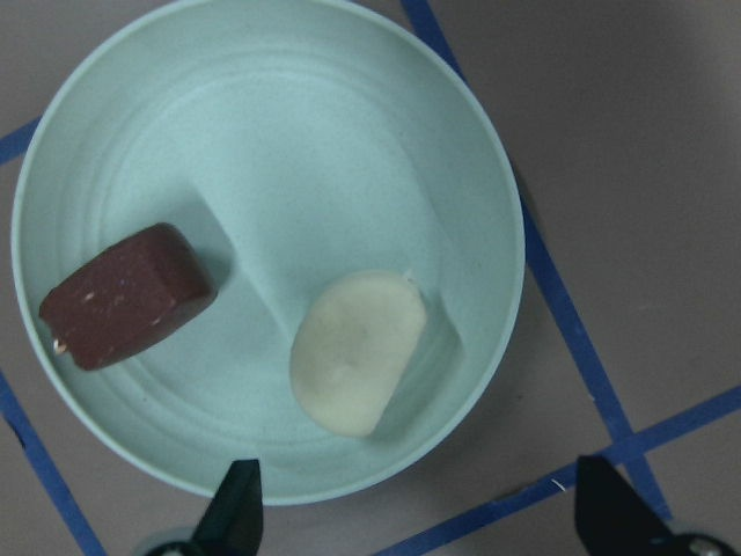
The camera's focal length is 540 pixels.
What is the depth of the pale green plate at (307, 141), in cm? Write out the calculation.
Physical size ≈ 18.7 cm
Opposite edges: (13, 251), (522, 251)
Apparent size = 522 - 13 = 509 px
Distance = focal length × physical size / apparent size = 540 × 18.7 / 509 = 19.8 cm
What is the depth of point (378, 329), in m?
0.21
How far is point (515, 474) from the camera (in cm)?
21.7
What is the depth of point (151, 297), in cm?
18.2
